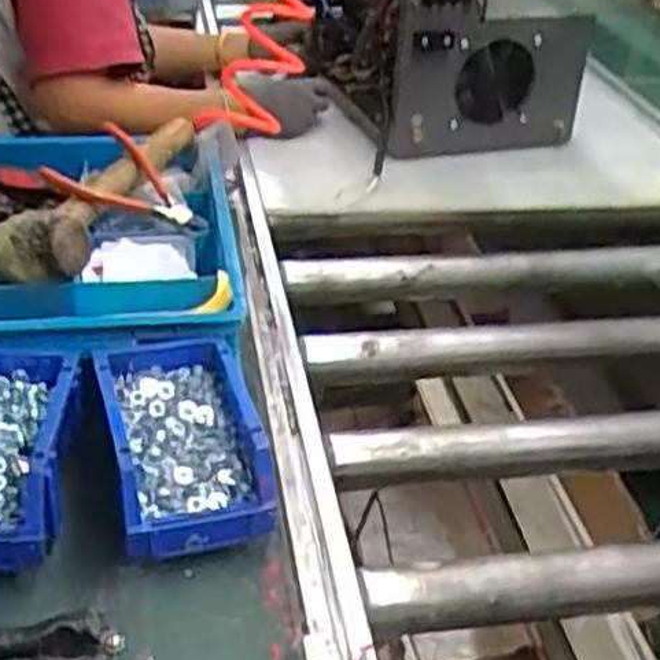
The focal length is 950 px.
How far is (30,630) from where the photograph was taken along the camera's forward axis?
1.841 feet

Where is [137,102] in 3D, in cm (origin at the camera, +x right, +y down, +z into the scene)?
(-25.4, -30.1, 125.4)

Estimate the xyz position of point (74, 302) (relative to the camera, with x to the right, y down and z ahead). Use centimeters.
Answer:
(-21.1, -2.3, 78.1)

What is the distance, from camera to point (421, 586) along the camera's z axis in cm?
68.2

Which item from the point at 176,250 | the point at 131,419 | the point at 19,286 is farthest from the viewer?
the point at 176,250

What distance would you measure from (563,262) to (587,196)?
0.742 ft

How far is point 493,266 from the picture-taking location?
1.118m

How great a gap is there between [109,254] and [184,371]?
205 mm

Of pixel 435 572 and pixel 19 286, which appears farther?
pixel 19 286

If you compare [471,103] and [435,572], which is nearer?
[435,572]

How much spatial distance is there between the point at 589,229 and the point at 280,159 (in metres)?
0.433

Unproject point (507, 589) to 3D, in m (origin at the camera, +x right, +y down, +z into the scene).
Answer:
(0.127, 0.187, 0.688)

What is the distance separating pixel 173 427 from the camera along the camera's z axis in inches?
26.96

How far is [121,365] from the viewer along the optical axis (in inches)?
28.84

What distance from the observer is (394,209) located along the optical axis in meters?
1.219

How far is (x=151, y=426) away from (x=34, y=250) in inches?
8.13

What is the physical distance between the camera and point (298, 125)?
4.597 ft

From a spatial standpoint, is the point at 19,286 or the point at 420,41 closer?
the point at 19,286

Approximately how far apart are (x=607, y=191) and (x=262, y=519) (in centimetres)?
87.0

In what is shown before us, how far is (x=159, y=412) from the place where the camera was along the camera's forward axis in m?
0.696

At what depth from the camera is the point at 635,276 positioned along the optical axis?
1.153 meters

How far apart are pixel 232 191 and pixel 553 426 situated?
0.545 m

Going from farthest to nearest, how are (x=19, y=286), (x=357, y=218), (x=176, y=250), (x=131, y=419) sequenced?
1. (x=357, y=218)
2. (x=176, y=250)
3. (x=19, y=286)
4. (x=131, y=419)
